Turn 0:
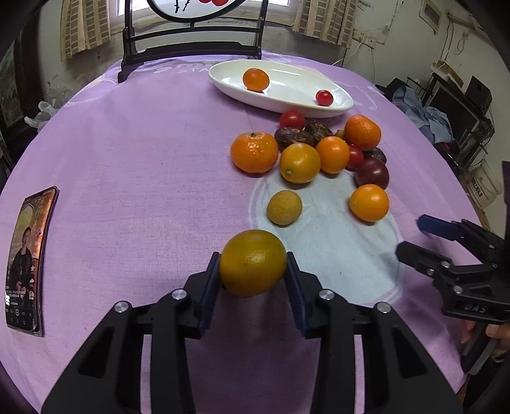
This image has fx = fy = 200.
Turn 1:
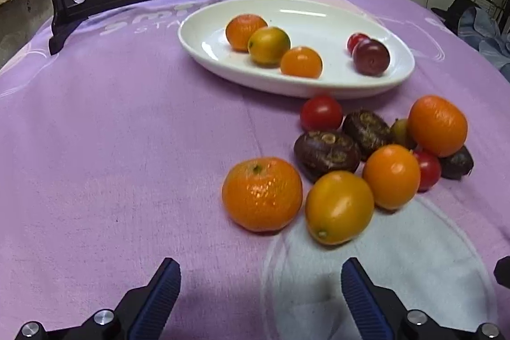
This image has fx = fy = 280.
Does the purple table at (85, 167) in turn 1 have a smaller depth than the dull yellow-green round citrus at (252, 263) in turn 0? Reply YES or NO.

NO

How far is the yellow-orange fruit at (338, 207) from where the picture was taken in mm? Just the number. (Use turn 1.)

131

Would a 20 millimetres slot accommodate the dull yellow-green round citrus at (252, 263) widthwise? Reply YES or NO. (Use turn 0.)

NO

